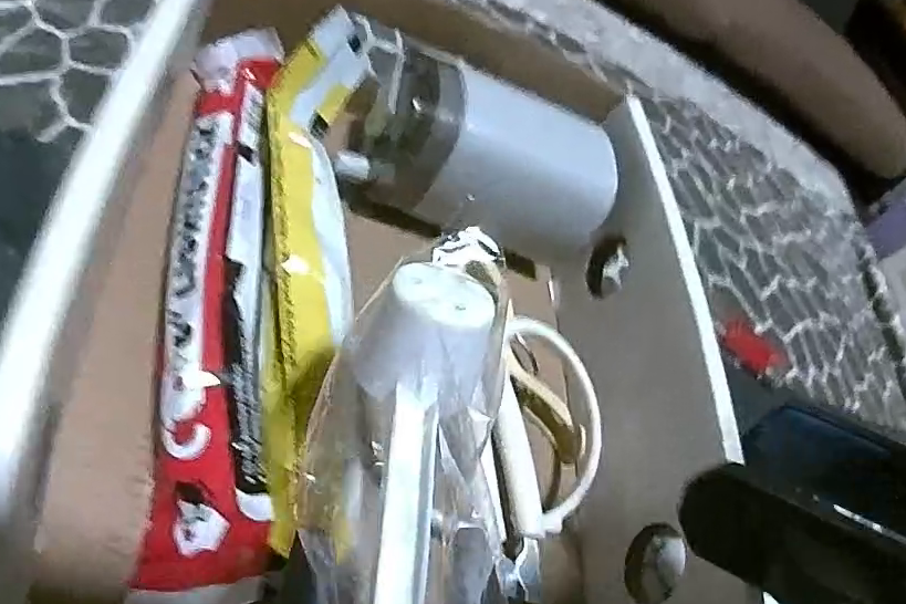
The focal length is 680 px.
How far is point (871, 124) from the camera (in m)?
1.051
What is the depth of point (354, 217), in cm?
23.5
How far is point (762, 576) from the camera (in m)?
0.103
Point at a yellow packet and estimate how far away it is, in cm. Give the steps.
Pixel: (302, 250)
Edges: (270, 285), (351, 291)
Size in pixels = sqrt((351 - 270)**2 + (291 - 285)**2) = 81 px
True size ~ 2.4 cm
Depth = focal length * true size / size in pixels = 680 * 2.4 / 81 = 20.1 cm
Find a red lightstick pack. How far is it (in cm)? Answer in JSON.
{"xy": [219, 327], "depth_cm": 17.0}
